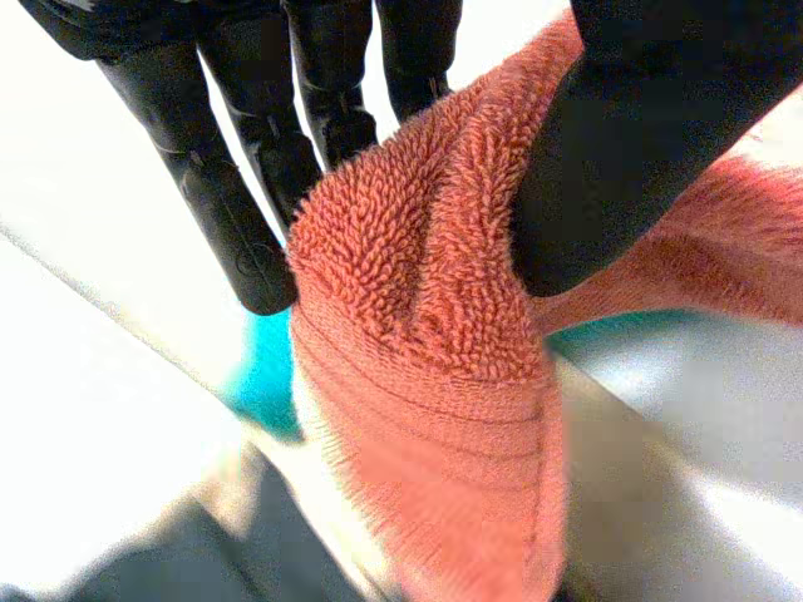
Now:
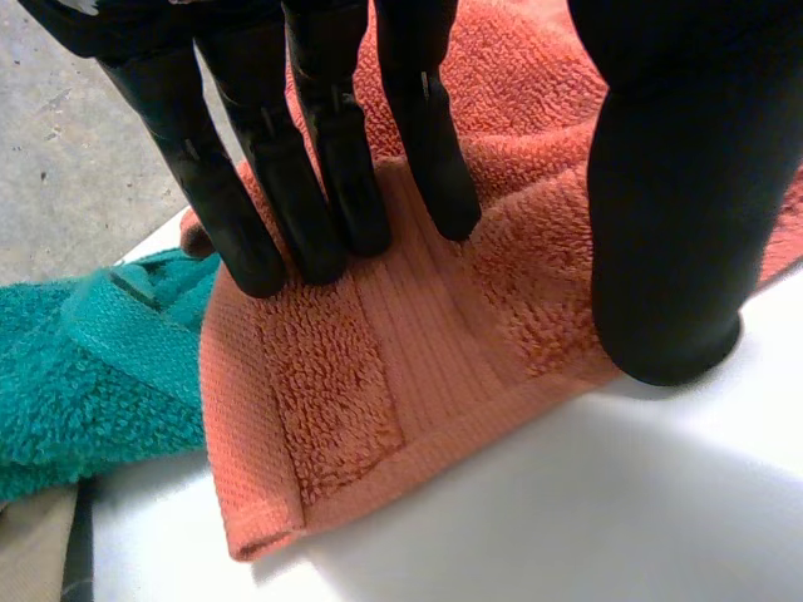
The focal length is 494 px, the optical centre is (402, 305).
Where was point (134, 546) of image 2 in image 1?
[641, 394]
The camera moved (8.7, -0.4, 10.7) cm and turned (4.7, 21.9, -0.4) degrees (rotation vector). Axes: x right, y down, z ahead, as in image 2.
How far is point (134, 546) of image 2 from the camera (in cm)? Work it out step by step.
Match in image 1: (641, 394)
Lens distortion: small
Without the rotation = (641, 394) rotated by (-4.7, -21.9, 0.4) degrees = (437, 427)
Shift in x = 437 - 134 = 303 px
Pixels from centre = 437 - 402 = 35 px
Depth = (focal length * move right - pixels from centre * move ahead) / shift = (494 * 8.7 - 35 * 10.7) / 303 = (4297.8 - 374.5) / 303 = 3923.3 / 303 = 12.9 cm
